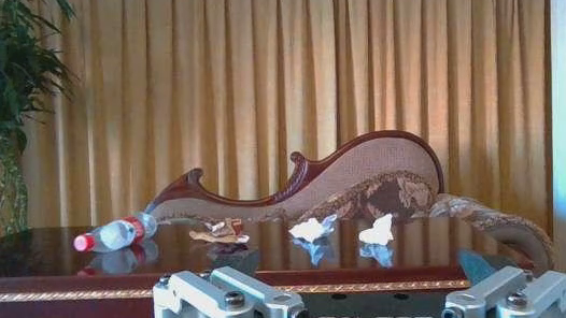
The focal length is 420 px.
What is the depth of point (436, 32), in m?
2.919
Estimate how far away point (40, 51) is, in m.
2.258
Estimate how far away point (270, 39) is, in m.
2.846
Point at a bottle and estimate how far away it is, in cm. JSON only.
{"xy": [118, 234], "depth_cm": 88.5}
